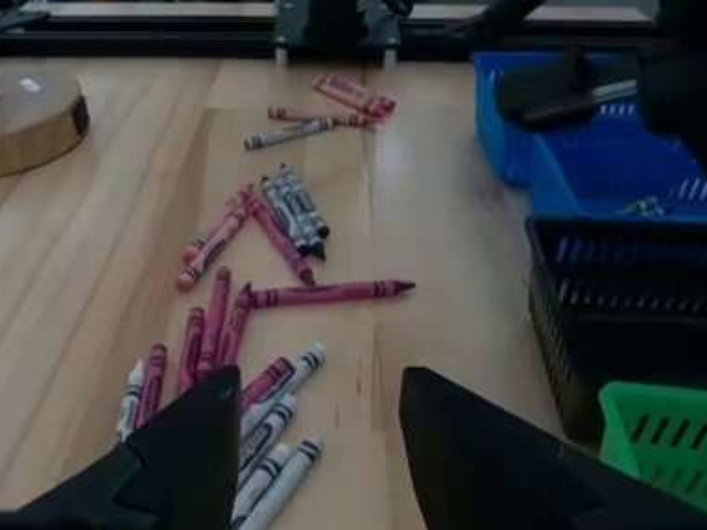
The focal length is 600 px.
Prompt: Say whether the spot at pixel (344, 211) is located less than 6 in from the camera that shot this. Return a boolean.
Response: false

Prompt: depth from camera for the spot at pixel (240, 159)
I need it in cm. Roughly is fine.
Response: Roughly 45 cm from the viewpoint.

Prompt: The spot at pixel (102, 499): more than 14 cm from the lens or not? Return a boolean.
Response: false

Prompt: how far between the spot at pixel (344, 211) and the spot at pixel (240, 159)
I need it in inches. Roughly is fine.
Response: Approximately 4 in.

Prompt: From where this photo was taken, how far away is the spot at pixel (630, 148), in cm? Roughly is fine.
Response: It's 42 cm away.

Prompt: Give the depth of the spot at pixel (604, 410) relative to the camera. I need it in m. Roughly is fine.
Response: Maybe 0.22 m.

